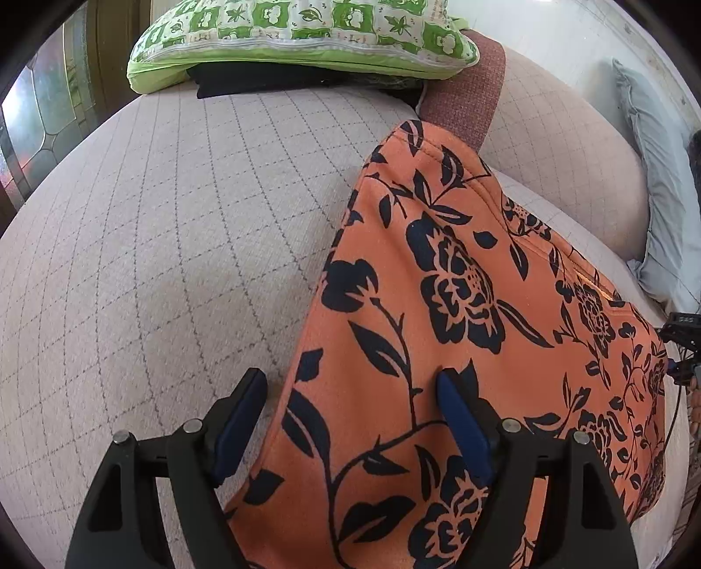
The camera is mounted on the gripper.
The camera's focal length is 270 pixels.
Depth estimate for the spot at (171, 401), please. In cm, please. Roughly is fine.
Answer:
~11 cm
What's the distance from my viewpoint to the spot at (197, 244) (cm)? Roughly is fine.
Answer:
~15 cm
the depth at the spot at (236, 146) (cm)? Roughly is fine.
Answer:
~21 cm
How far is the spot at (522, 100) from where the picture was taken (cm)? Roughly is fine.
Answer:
~25 cm
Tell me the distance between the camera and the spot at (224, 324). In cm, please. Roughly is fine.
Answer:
~13 cm
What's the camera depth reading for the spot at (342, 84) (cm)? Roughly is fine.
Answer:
~30 cm
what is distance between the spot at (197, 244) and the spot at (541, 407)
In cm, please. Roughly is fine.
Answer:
~25 cm
